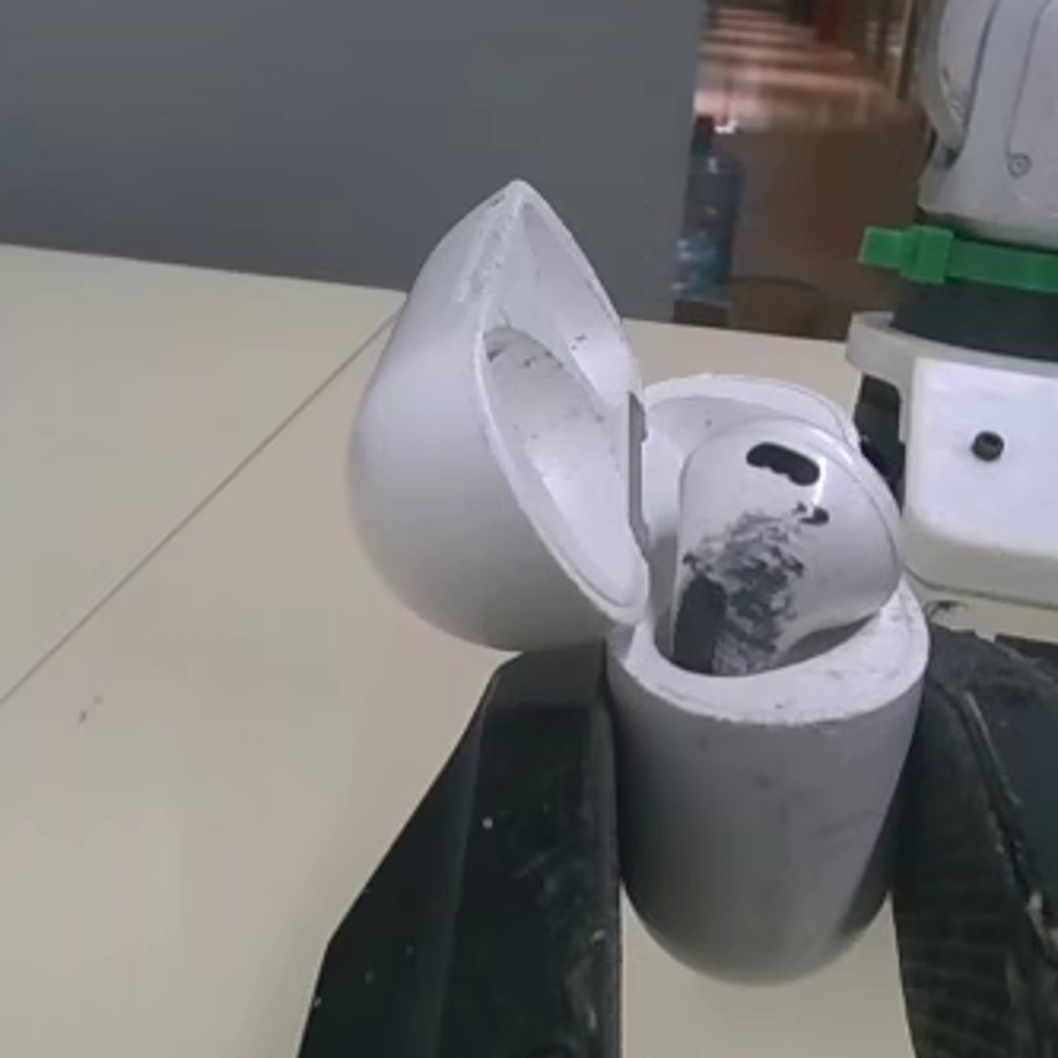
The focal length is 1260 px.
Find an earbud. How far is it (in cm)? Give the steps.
Pixel: (789, 525)
Edge pixels: (780, 666), (798, 419)
Size in the image = √((798 − 780)² + (666 − 419)²) = 248 px
Actual size ≈ 1.6 cm
Distance from the camera = focal length × actual size ÷ size in the image = 1260 × 1.6 ÷ 248 = 8.1 cm
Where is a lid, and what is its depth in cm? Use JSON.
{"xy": [500, 427], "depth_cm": 7.2}
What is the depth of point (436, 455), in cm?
7.2
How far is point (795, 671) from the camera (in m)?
0.07
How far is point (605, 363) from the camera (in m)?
0.09
